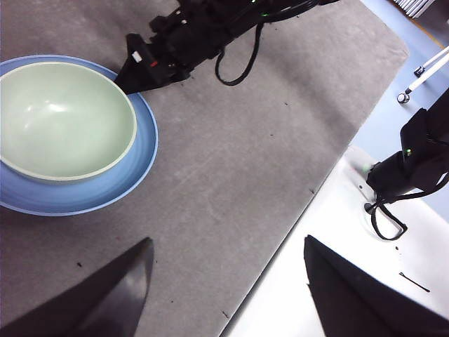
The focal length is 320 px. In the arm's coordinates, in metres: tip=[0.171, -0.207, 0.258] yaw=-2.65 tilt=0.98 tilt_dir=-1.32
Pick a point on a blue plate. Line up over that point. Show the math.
Blue plate: pixel (24, 194)
Spot straight below the gripper: (148, 327)
Gap right in the picture ≈ -0.131 m
Gap up in the picture ≈ 0.099 m
Picture right, in the arm's axes = (cos(yaw), sin(yaw)) = (cos(-2.65), sin(-2.65)) = (-0.882, -0.472)
Picture up, in the arm's axes = (-sin(yaw), cos(yaw)) = (0.472, -0.882)
Move = gap right × picture right + gap up × picture up = -0.131 × (-0.882, -0.472) + 0.099 × (0.472, -0.882) = (0.162, -0.025) m
Target = tip + move = (0.171, -0.207) + (0.162, -0.025) = (0.333, -0.232) m
Length of the move = √(0.162² + (-0.025)²) = 0.164 m
Lined up to begin with (within 0.02 m)? 0.164 ≥ 0.02, so no
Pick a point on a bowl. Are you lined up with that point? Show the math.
Bowl: pixel (69, 123)
Spot straight below the gripper: (148, 327)
Gap right in the picture ≈ -0.115 m
Gap up in the picture ≈ 0.191 m
Picture right, in the arm's axes = (cos(yaw), sin(yaw)) = (cos(-2.65), sin(-2.65)) = (-0.882, -0.472)
Picture up, in the arm's axes = (-sin(yaw), cos(yaw)) = (0.472, -0.882)
Move = gap right × picture right + gap up × picture up = -0.115 × (-0.882, -0.472) + 0.191 × (0.472, -0.882) = (0.192, -0.114) m
Target = tip + move = (0.171, -0.207) + (0.192, -0.114) = (0.363, -0.321) m
Length of the move = √(0.192² + (-0.114)²) = 0.223 m
Lined up (within 0.02 m)? 0.223 ≥ 0.02, so no
